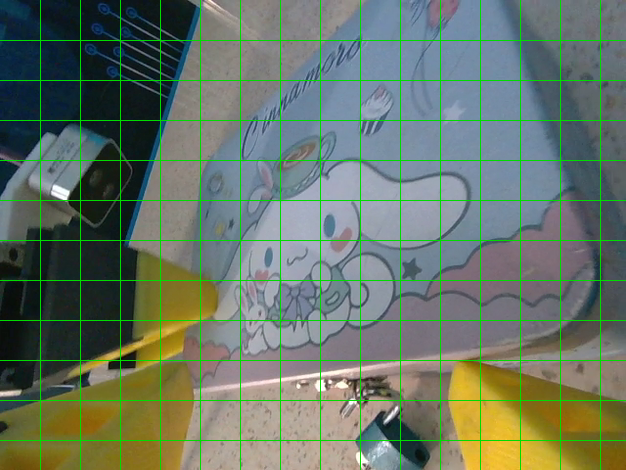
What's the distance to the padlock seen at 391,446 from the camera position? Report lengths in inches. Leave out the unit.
5.9
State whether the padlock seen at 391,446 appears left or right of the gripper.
right
